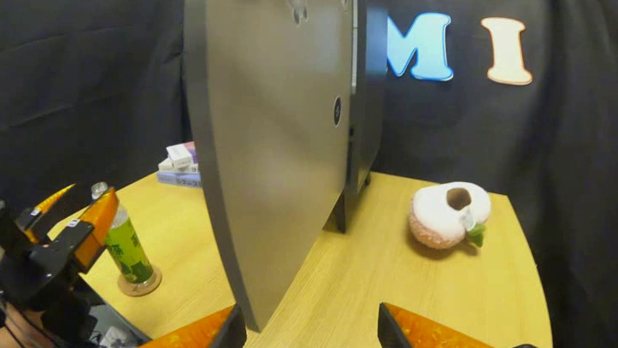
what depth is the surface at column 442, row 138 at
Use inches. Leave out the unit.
31.6

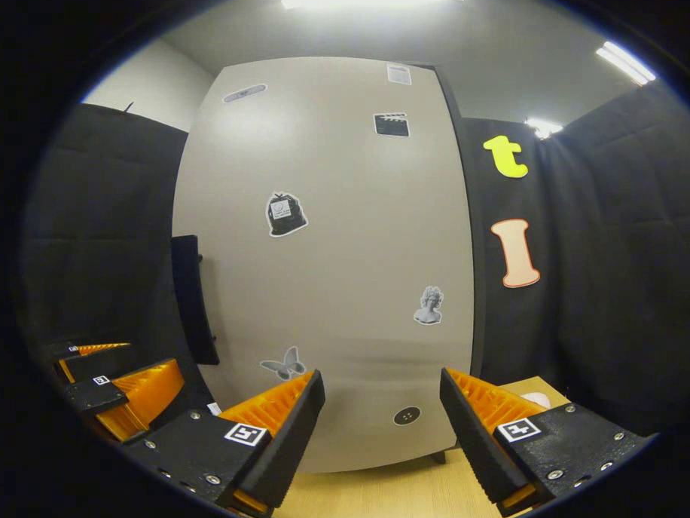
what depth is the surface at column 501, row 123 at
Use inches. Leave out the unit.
32.6

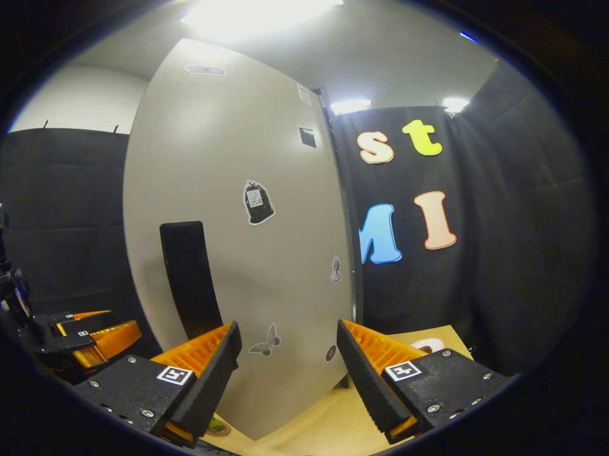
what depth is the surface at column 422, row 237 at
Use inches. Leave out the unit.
31.7

